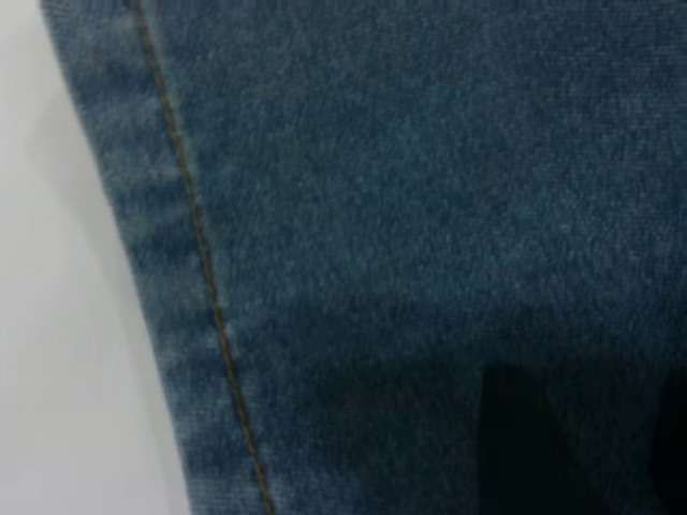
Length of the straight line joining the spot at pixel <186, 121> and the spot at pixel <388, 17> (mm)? 46 millimetres
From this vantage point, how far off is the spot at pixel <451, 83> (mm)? 131 millimetres
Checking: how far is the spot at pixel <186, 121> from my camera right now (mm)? 132 millimetres
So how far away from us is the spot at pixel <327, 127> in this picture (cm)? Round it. 13 centimetres
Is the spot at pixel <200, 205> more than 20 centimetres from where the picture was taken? no
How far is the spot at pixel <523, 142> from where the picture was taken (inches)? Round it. 5 inches
